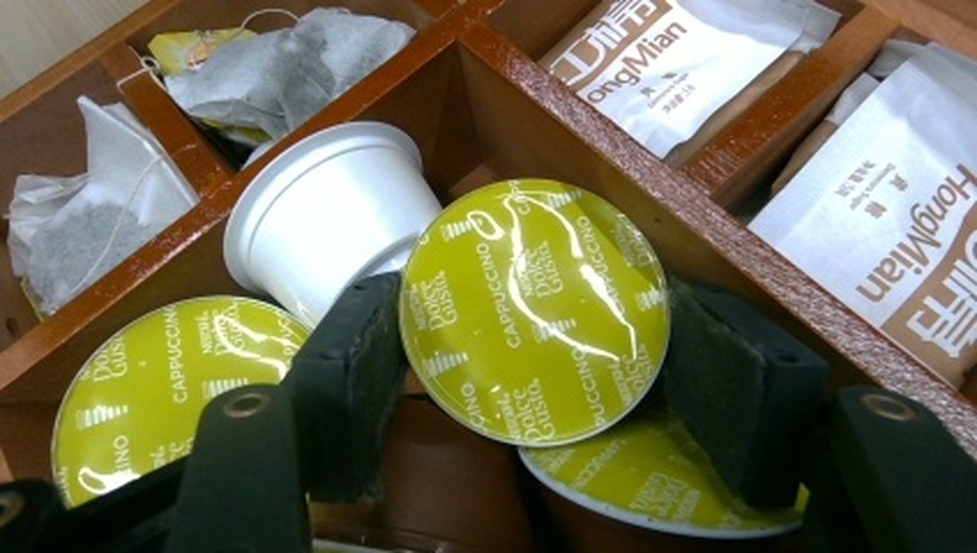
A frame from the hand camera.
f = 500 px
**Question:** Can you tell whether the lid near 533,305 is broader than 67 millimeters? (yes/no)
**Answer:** no

